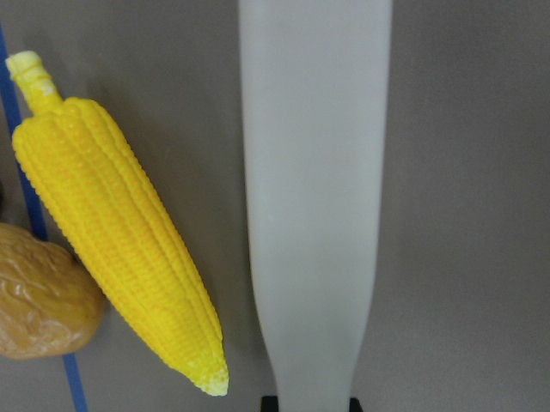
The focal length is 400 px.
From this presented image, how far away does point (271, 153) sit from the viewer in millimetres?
165

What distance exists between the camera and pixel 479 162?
0.649 feet

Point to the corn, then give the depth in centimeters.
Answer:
(112, 239), 19.4 centimeters

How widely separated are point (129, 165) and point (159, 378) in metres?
0.153

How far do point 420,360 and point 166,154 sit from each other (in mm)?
191

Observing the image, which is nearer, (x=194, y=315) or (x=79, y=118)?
(x=79, y=118)

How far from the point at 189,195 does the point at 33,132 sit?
0.081 m

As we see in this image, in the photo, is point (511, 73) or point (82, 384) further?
point (82, 384)

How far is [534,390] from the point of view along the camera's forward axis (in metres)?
0.231

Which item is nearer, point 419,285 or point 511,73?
point 511,73

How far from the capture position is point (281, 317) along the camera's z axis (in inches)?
6.91

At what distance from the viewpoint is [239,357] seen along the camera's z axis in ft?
0.831

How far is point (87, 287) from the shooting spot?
0.237 meters

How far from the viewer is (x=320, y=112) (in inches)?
6.31

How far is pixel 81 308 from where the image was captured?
228mm

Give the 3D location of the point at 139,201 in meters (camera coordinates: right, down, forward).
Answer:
(-0.068, -0.002, 0.200)

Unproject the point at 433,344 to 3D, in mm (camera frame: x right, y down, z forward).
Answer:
(92, 82, 231)

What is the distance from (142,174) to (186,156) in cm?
2.6
